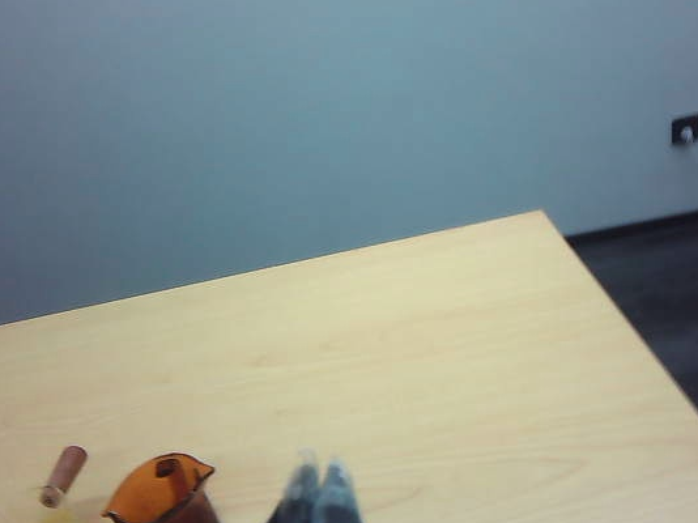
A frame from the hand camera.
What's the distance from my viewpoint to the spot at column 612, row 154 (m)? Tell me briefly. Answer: 1.82m, roughly.
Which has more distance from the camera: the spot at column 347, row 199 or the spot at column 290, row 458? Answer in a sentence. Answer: The spot at column 347, row 199 is the farther one.
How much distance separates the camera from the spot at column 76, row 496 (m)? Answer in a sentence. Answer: That's 0.50m.
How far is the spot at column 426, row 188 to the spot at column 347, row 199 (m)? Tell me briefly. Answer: Just about 0.24m.
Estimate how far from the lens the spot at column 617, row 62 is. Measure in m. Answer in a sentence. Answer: The depth is 1.67m.
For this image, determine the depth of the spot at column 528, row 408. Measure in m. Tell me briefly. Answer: 0.46m or so.
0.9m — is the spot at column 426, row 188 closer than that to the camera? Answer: No
